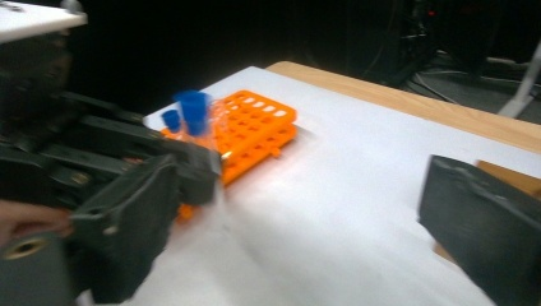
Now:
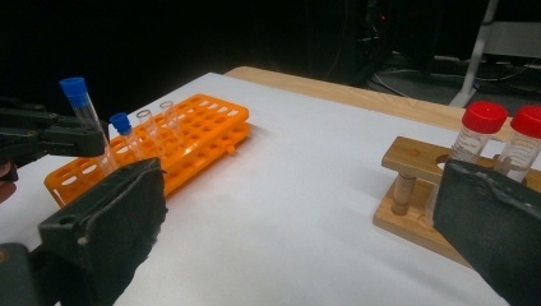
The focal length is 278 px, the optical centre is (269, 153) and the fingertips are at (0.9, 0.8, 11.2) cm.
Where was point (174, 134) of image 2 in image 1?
[219, 131]
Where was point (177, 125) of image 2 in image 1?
[223, 122]
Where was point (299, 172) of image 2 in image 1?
[348, 183]
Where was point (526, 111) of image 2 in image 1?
out of view
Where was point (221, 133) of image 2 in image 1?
[266, 133]
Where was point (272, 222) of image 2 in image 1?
[319, 236]
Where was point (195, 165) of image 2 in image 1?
[239, 165]
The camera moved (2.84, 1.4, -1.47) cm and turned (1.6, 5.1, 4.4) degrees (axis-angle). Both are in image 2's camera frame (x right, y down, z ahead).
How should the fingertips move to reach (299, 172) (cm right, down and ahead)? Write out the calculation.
Match in image 1: (348, 183)
Lens distortion: small
Corrected for the turn = (348, 183) rotated by (-1.6, -5.1, -4.4) degrees = (324, 185)
Parallax in x = 324 - 299 = 25 px
Pixels from centre = 324 - 269 = 55 px
Depth = (focal length * move right - pixels from centre * move ahead) / parallax = (278 * 2.84 - 55 * (-1.47)) / 25 = (789.52 - (-80.85)) / 25 = 870.37 / 25 = 34.8 cm
Right of the camera = (x - centre x) * depth / focal length = (299 - 269) * 34.8 / 278 = 3.8 cm
Down from the camera = (y - centre y) * depth / focal length = (172 - 153) * 34.8 / 278 = 2.4 cm
From the fingertips = (right, down, depth) - fingertips = (3.8, 2.4, 34.8) - (0.9, 0.8, 11.2) = (2.9, 1.6, 23.6) cm
Between the fingers? no
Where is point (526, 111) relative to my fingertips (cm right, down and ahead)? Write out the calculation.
Match in image 1: out of view, so can't triangulate
Depth: about 16.0 cm
Right of the camera = (x - centre x) * depth / focal length = (526 - 269) * 16.0 / 278 = 14.8 cm
Down from the camera = (y - centre y) * depth / focal length = (111 - 153) * 16.0 / 278 = -2.4 cm
From the fingertips = (right, down, depth) - fingertips = (14.8, -2.4, 16.0) - (0.9, 0.8, 11.2) = (13.9, -3.2, 4.8) cm
Between the fingers? no
